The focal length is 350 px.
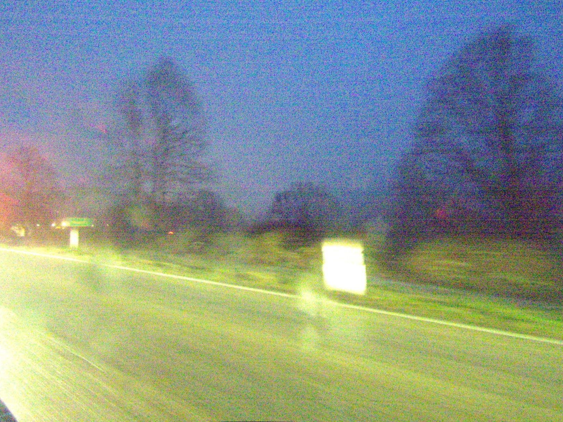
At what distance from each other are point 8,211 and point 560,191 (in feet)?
254

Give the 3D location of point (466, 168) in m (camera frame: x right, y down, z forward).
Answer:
(17.06, -3.85, 34.04)

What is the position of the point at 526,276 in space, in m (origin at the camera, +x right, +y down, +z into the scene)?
(5.54, 1.45, 8.45)

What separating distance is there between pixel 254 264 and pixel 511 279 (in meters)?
7.59

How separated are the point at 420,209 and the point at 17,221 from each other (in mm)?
70860

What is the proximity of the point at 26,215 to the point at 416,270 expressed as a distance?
240 feet

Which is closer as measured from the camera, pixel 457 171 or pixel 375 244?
pixel 375 244

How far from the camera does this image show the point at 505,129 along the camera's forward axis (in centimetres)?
3161

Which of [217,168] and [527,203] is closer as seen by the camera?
[217,168]

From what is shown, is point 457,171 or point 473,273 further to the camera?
point 457,171

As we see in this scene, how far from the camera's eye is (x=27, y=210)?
63.2 m

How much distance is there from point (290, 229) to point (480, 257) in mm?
6979

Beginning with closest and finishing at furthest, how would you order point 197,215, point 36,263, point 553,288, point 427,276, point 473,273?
point 553,288 → point 473,273 → point 427,276 → point 36,263 → point 197,215

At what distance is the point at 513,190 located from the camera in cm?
3205

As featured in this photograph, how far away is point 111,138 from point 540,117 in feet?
116

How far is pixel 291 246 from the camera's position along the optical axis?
44.3 ft

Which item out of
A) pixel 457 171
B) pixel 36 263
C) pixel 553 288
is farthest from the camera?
pixel 457 171

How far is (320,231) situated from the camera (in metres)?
14.3

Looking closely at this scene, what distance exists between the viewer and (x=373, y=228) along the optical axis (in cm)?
1196

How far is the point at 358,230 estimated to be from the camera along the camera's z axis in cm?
1199

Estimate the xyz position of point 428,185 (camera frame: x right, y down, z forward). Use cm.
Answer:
(1530, -260, 3806)

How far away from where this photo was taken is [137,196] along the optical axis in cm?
2499

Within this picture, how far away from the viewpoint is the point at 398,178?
36.3m
